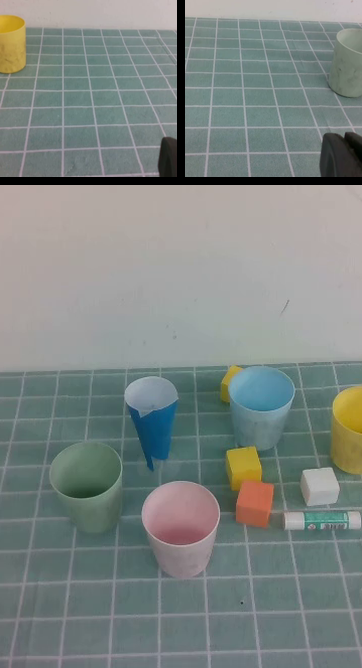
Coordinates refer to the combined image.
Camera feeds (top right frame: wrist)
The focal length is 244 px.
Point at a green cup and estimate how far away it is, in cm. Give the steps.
Pixel: (354, 63)
Opposite edges: (348, 97), (361, 29)
Size in pixels = √((361 − 348)² + (97 − 29)²) = 69 px
True size ≈ 10.5 cm
Depth = focal length × true size ÷ size in pixels = 244 × 10.5 ÷ 69 = 37.1 cm
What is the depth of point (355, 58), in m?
0.333
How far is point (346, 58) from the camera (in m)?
0.342
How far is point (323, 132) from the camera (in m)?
0.328
